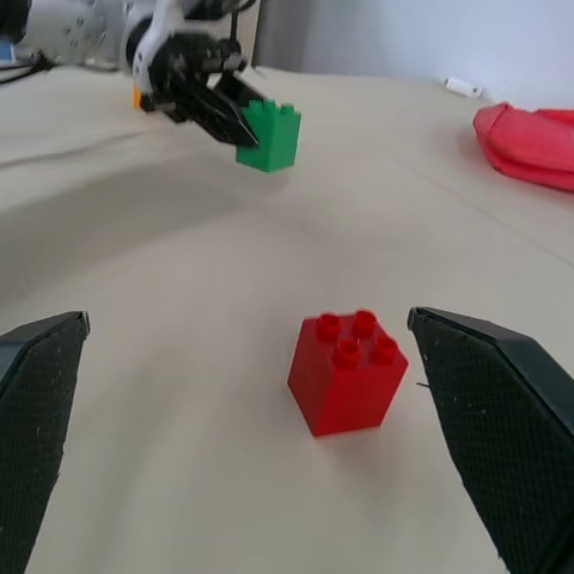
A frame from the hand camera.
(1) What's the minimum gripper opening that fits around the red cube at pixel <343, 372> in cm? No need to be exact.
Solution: 5 cm
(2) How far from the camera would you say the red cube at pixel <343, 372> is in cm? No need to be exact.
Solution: 17 cm
